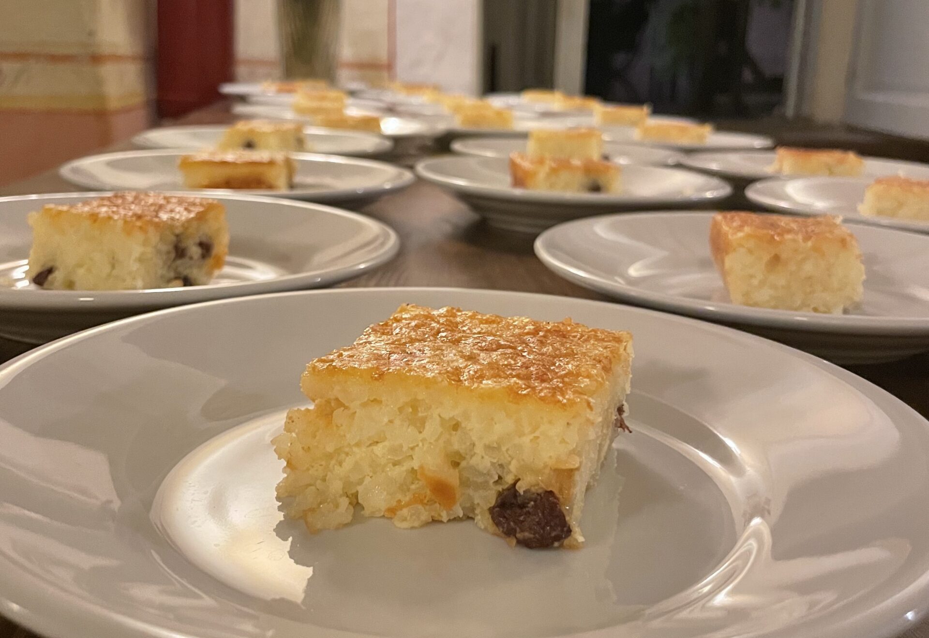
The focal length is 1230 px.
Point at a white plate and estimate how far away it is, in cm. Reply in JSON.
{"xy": [304, 179], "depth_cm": 75.4}
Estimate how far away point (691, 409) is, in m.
0.427
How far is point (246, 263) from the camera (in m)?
0.581
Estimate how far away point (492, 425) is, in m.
0.387
